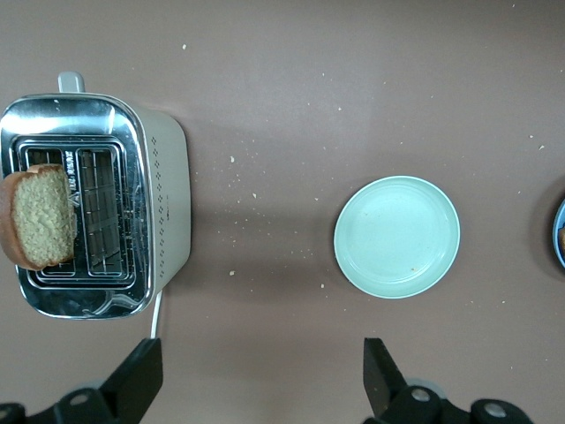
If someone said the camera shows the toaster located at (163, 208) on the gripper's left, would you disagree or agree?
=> Agree.
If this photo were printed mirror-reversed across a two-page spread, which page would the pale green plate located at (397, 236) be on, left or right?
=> Left.
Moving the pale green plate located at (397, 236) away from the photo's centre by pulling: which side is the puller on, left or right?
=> Right.
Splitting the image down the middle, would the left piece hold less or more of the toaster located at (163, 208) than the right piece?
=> More.
